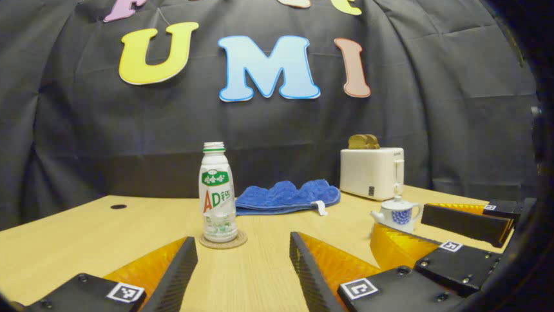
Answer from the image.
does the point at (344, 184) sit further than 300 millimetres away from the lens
Yes.
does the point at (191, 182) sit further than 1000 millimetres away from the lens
No.
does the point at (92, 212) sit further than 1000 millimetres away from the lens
No.
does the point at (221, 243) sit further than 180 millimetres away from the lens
Yes.
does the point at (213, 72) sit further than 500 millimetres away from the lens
Yes.
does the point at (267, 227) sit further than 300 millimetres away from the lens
Yes.
